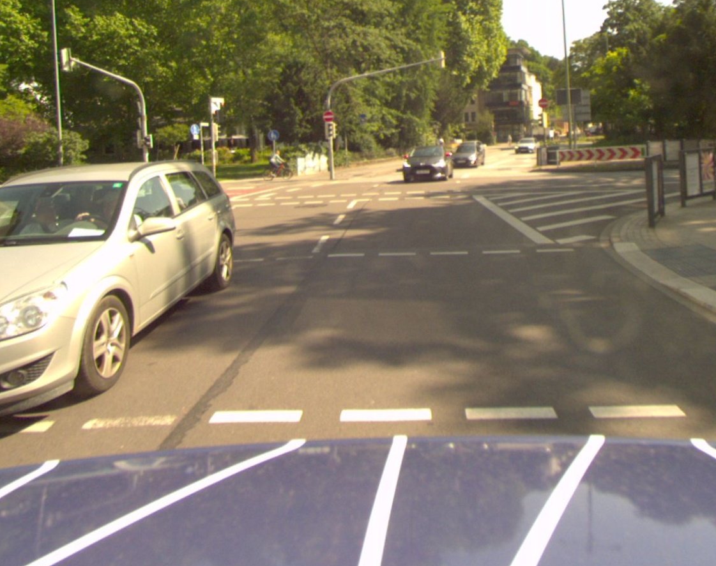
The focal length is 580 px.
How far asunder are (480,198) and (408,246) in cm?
697

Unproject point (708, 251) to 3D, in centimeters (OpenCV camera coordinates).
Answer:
(478, -41, 769)

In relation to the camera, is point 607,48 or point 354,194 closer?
point 354,194

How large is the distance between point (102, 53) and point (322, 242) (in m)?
65.6

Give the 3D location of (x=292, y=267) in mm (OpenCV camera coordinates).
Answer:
(-883, -243, 8301)

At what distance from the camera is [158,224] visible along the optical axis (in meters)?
6.21

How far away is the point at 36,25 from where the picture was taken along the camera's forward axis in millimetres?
64238

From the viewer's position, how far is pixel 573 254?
27.3ft

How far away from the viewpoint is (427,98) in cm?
5001

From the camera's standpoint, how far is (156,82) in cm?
7098

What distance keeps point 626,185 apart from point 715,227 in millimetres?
8413

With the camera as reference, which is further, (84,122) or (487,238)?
(84,122)

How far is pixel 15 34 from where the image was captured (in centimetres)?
6415

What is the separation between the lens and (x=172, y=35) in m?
70.4

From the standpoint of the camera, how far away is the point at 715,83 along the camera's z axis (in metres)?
30.5

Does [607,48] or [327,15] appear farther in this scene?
[607,48]

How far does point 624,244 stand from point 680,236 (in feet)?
3.62

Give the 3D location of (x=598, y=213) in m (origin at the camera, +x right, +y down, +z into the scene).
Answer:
(5.17, -1.45, 12.08)

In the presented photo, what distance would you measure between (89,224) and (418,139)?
168 feet

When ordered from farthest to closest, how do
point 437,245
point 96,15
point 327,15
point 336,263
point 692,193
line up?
point 96,15 → point 327,15 → point 692,193 → point 437,245 → point 336,263

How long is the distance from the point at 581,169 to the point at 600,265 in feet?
64.1

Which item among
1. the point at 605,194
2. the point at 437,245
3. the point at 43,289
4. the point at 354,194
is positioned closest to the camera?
the point at 43,289

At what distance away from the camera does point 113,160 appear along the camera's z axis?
7686 centimetres
